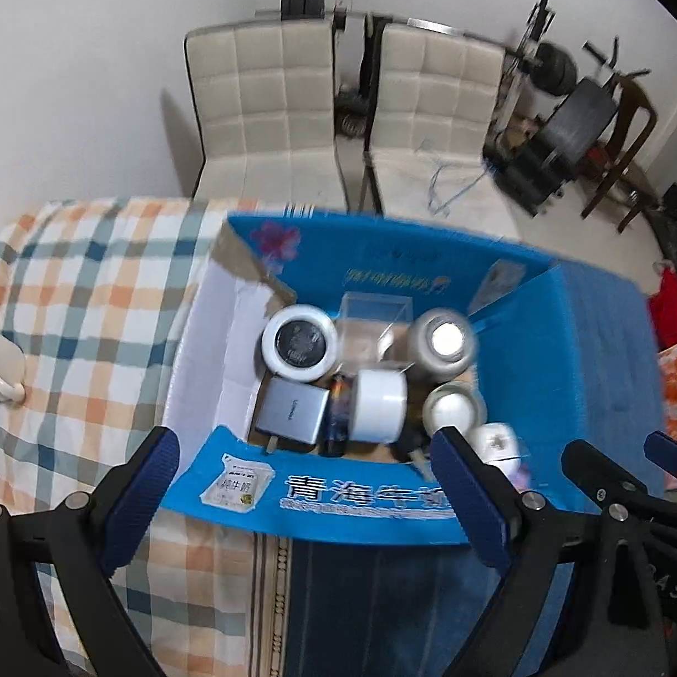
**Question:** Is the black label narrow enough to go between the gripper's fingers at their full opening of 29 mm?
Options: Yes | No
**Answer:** No

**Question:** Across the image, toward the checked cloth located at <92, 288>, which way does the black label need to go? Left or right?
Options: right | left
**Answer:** left

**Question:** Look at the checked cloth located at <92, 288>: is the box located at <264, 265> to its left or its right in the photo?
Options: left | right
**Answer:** right

